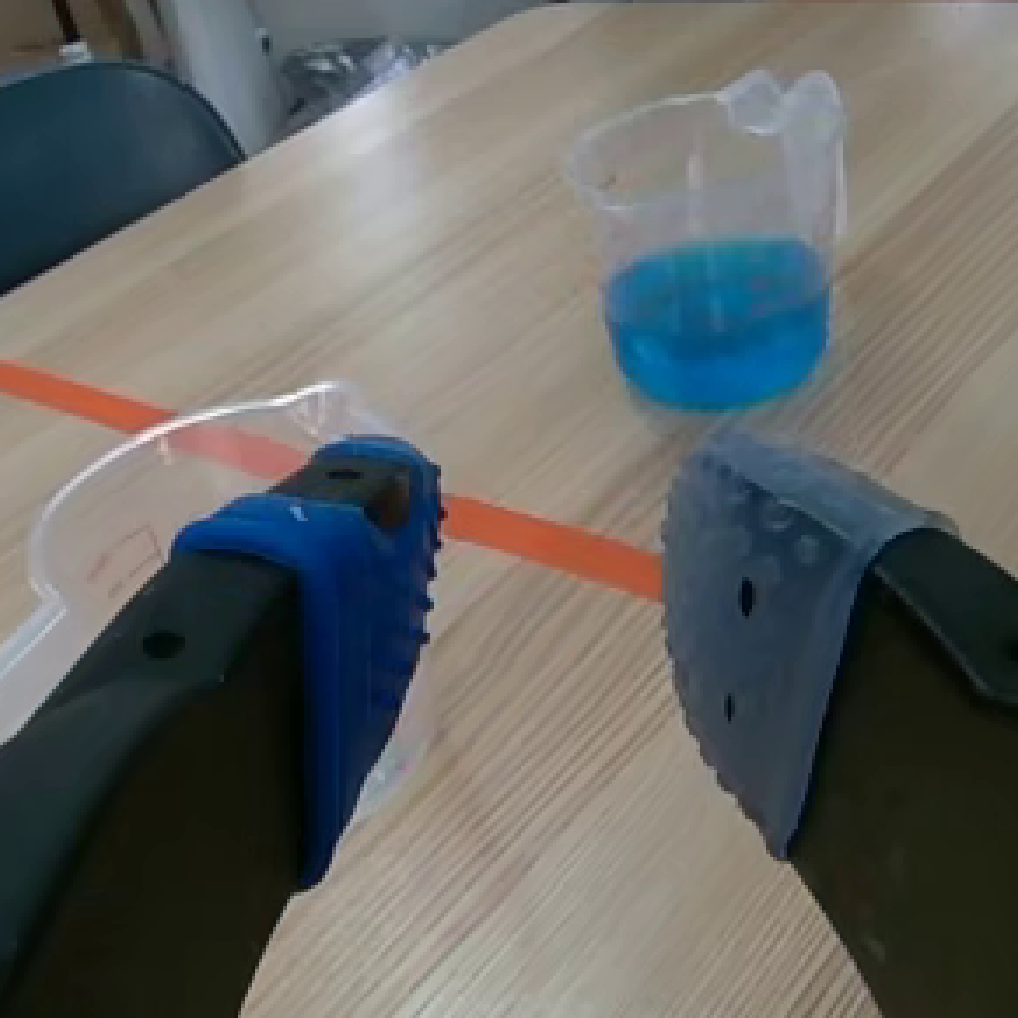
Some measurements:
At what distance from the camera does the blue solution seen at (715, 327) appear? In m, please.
Around 0.454 meters.
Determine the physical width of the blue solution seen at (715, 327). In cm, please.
I'd put it at 7.5 centimeters.
